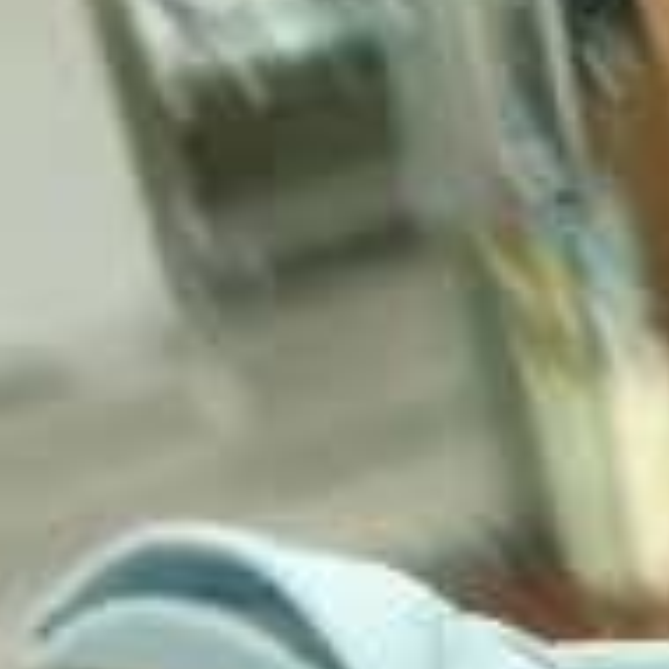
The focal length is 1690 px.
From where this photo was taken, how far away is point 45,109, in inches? 82.2 in
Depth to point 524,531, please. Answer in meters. 2.351 m
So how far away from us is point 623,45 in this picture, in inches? 86.5 in
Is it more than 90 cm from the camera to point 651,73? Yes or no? Yes
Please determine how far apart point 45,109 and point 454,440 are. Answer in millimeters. 705 mm
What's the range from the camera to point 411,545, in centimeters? 228.9 cm
